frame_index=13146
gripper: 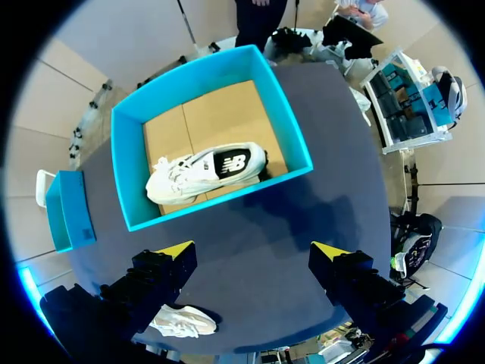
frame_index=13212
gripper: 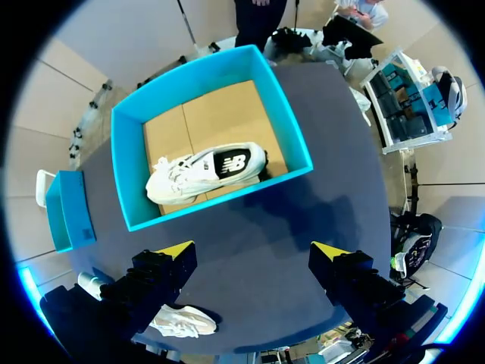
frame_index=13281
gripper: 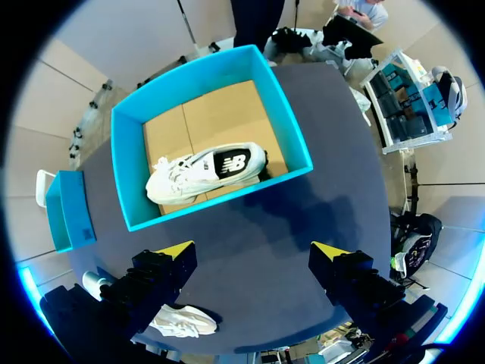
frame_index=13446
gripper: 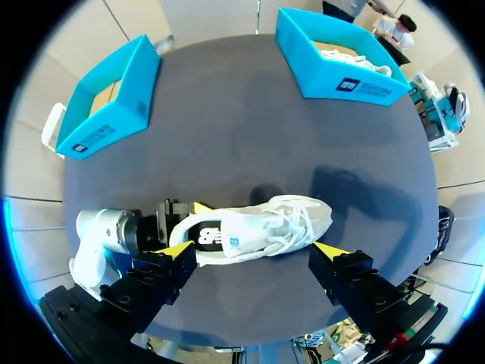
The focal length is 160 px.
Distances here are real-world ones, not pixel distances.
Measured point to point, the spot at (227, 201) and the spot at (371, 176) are 14.4 in apart.
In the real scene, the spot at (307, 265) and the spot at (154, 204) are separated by 14.6 in, point to point.
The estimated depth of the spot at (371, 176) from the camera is 13.2 in.
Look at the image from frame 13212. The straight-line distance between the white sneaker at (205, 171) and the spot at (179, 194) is 3.4 in.
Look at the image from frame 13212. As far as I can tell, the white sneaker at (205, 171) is 10.8 in from the camera.
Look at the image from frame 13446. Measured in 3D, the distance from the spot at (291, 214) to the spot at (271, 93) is 11.6 in.
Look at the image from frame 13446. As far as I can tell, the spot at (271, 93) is 13.6 in from the camera.
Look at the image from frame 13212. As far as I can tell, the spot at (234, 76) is 13.7 in from the camera.
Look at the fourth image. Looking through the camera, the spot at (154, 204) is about 12.3 in away.
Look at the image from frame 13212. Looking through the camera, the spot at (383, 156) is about 47.2 in away.
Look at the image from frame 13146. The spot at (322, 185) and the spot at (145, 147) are 19.8 in apart.
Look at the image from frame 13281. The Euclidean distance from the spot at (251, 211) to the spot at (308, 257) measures 8.1 in.
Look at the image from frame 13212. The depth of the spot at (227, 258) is 15.2 in.
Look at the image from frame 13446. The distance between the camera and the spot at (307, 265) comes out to 12.2 in.
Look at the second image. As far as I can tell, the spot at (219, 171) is 13.2 in from the camera.
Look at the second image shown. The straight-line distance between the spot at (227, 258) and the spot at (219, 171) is 9.0 in.
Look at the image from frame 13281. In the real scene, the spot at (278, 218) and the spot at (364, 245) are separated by 12.2 in, point to point.
